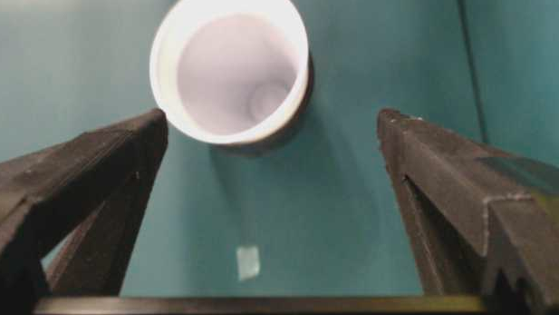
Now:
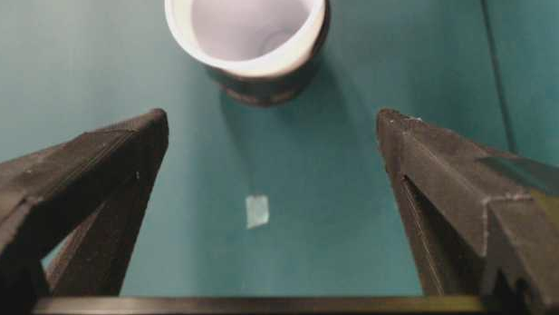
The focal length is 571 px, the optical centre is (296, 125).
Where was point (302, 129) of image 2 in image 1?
[290, 177]
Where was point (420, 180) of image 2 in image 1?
on the gripper
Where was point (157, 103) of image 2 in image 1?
hidden
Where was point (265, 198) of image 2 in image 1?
[255, 249]
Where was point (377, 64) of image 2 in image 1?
[364, 109]
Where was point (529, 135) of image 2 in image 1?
hidden
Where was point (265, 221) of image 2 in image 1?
[257, 271]
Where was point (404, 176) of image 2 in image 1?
on the gripper
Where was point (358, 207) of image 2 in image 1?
[348, 255]
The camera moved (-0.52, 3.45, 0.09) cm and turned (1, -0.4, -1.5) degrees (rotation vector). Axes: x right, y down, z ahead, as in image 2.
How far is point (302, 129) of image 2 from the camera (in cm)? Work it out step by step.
In image 1: (290, 177)
Lens distortion: small
Without the rotation = (290, 177) rotated by (-1, 0.4, 1.5) degrees = (292, 187)
Shift in y = 187 - 129 = 58 px
Pixels from centre = 187 - 125 = 62 px
Depth = (focal length * move down - pixels from centre * move ahead) / shift = (571 * 3.45 - 62 * 0.09) / 58 = (1969.95 - 5.58) / 58 = 1964.37 / 58 = 33.9 cm
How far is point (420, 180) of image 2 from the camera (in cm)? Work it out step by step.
In image 1: it moves with the camera, so can't triangulate
Depth ~ 9.4 cm
